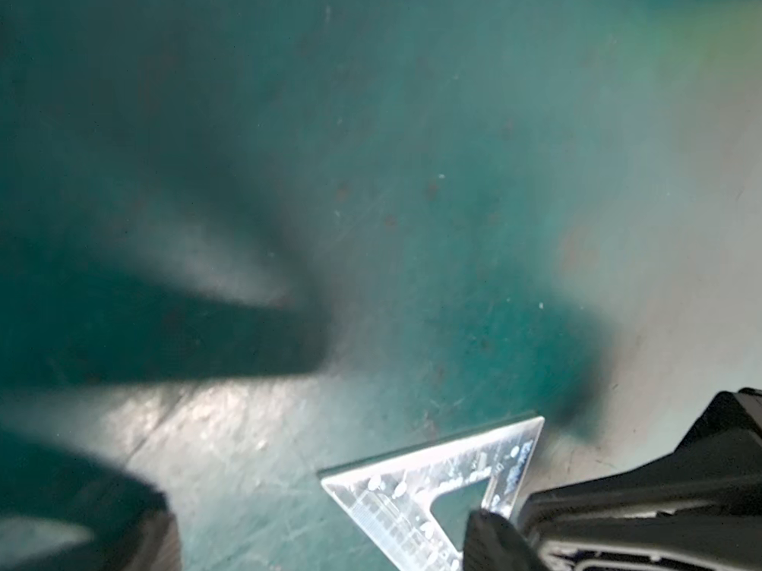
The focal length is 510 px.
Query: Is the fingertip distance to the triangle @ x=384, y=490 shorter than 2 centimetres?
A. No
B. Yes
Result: A
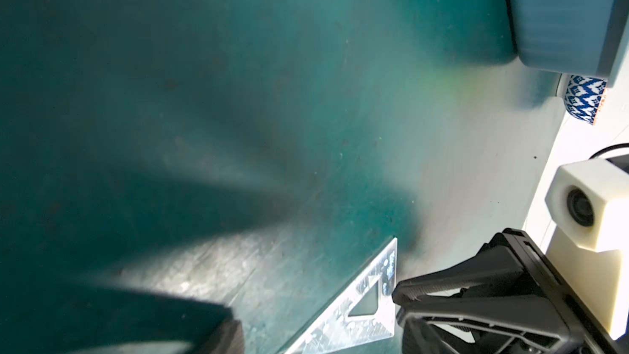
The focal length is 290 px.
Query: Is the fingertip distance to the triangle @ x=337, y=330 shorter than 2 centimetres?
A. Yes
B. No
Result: B
